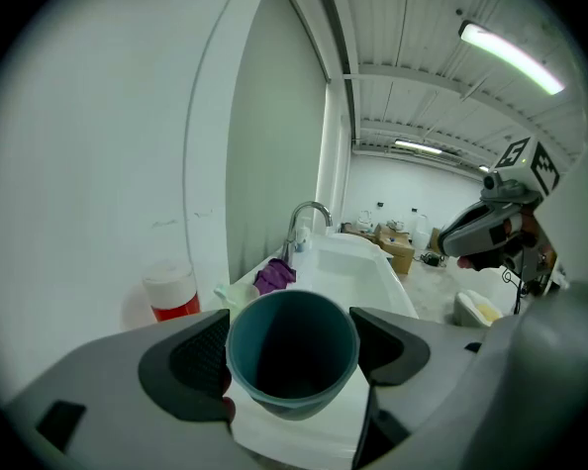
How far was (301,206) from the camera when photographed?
50.0 centimetres

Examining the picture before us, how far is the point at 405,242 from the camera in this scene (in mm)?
2224

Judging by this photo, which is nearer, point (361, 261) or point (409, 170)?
point (361, 261)

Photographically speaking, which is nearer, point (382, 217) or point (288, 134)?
point (288, 134)

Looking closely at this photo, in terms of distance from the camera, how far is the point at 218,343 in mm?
66

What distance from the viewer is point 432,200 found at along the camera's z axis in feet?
12.348

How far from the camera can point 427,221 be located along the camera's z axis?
3896mm

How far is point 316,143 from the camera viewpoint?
54.25 inches

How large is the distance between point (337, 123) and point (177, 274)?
2045mm

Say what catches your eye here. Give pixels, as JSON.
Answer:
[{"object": "dark teal cup", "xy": [294, 404]}]

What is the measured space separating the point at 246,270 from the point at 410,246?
2.547 metres

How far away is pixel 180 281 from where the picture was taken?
12.9 centimetres

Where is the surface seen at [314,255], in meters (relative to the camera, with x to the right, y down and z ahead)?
(0.110, 0.113, 0.797)

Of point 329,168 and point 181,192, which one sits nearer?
point 181,192

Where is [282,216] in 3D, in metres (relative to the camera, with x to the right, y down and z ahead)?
(-0.072, -0.119, 0.931)

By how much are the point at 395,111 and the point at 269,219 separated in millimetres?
3497

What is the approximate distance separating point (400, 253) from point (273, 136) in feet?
8.040

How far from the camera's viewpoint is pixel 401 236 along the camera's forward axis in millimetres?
2435
